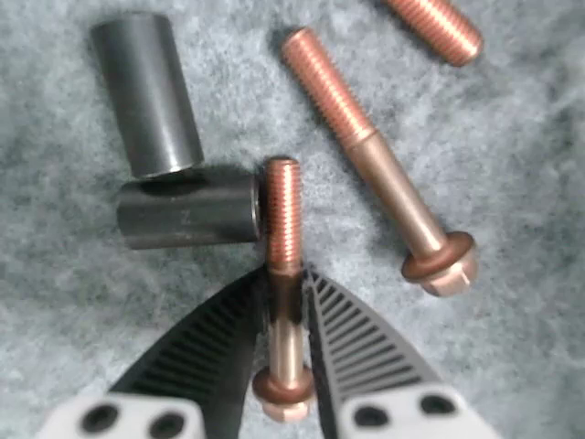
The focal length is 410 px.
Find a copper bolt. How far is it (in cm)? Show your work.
Location: (441, 264)
Edge pixels: (285, 60), (463, 289)
Size in the image = sqrt((463 - 285)**2 + (289 - 60)**2) = 290 px
True size ~ 7.6 cm
Depth = focal length * true size / size in the image = 410 * 7.6 / 290 = 10.7 cm
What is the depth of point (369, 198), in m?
0.119
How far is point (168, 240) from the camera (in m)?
0.109
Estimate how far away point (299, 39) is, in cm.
10.0
